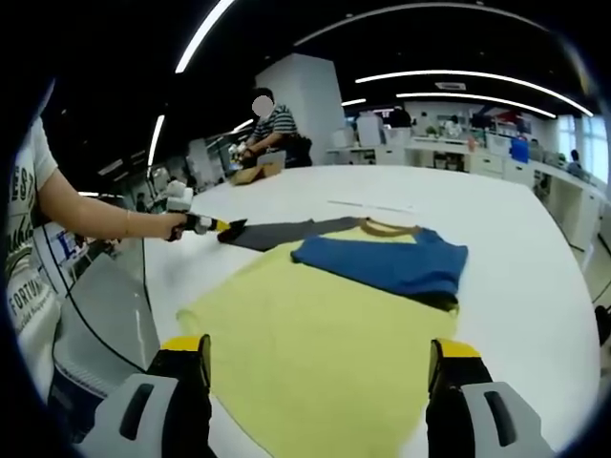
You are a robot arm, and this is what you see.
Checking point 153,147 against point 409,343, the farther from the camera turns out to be point 153,147.
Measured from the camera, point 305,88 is 8 feet away.
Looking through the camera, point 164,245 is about 2 feet away.
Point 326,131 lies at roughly 9 feet from the camera.
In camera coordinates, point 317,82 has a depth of 8 feet.
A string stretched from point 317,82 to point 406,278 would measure 11 feet.
